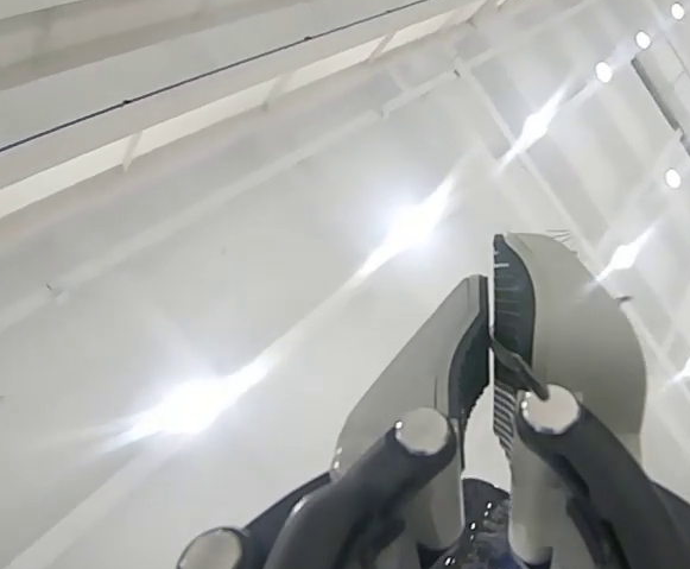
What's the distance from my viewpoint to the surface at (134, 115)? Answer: 354.5cm
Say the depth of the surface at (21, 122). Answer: 356.7cm
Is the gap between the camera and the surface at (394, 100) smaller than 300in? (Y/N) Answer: Y
